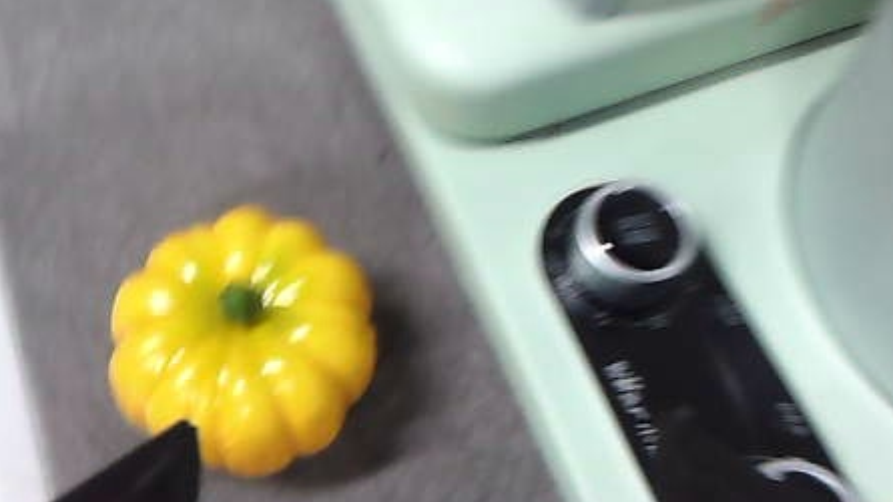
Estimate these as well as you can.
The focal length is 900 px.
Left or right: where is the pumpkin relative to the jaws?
left

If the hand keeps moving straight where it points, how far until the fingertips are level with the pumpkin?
13.0cm

